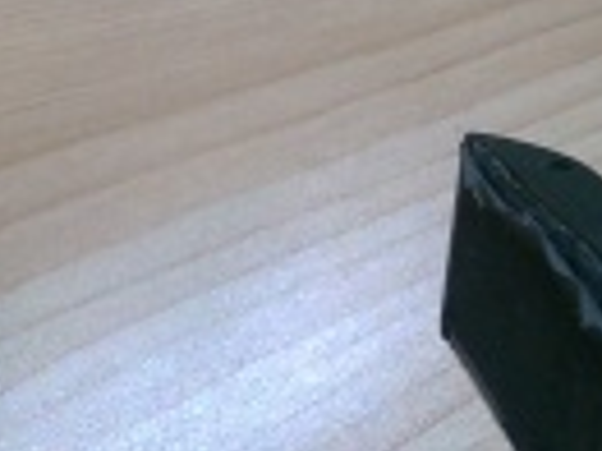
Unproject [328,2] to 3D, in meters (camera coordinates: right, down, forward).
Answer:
(0.005, -0.050, 0.229)

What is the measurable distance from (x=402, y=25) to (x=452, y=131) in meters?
0.031

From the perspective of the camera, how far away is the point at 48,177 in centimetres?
17.5

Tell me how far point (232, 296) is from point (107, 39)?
6.3cm

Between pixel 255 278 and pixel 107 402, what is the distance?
0.037m

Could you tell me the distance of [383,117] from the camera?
21.3 cm

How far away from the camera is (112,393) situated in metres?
0.155

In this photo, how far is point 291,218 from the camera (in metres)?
0.189

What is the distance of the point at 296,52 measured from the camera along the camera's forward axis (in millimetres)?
216

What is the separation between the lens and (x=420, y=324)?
0.184 metres

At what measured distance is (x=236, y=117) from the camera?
0.653 ft

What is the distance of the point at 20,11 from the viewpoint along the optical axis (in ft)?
0.647

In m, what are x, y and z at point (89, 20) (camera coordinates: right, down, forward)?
(-0.044, -0.042, 0.202)

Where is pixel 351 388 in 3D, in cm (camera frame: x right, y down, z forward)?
(0.8, 2.7, 17.1)

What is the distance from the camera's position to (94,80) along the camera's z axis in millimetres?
193
